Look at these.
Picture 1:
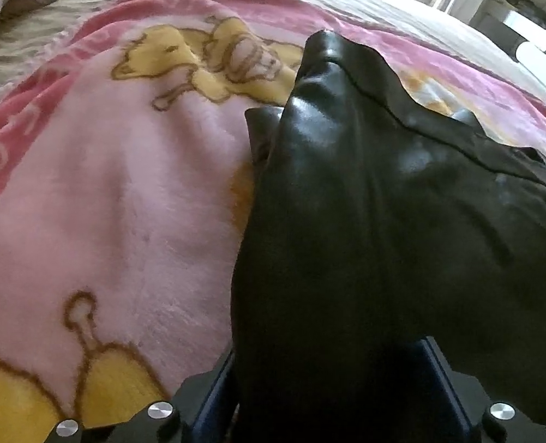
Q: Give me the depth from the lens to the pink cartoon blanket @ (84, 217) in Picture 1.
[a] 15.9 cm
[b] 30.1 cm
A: [a] 15.9 cm
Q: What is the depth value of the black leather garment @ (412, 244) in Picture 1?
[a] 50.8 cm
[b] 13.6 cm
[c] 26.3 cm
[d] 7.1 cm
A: [b] 13.6 cm
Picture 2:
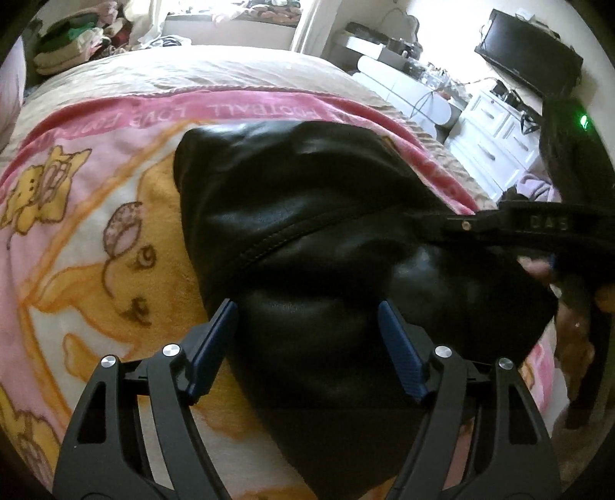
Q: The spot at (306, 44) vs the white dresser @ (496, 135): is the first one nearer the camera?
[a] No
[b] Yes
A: [a] No
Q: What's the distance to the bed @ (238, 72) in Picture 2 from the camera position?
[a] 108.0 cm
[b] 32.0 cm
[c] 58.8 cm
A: [c] 58.8 cm
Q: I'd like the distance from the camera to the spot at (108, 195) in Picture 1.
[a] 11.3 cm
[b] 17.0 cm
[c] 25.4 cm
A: [b] 17.0 cm
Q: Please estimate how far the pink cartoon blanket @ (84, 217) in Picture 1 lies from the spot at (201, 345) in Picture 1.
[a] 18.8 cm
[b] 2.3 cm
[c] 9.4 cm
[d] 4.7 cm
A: [c] 9.4 cm
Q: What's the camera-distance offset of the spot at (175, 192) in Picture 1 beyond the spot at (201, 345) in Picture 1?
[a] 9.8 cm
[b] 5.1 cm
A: [b] 5.1 cm
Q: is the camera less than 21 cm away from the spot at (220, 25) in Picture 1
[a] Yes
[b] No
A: [b] No
